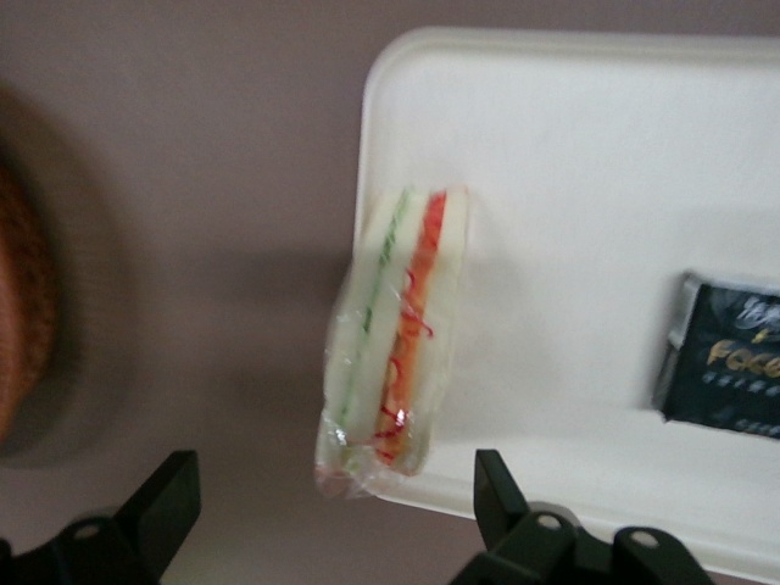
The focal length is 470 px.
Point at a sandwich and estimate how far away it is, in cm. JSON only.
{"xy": [394, 329], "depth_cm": 20.6}
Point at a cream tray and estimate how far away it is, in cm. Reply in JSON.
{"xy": [573, 183], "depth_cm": 24.0}
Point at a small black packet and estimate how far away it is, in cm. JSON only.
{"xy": [726, 360], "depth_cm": 21.8}
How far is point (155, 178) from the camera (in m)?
0.29
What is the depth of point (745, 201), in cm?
22.6
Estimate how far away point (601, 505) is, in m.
0.28
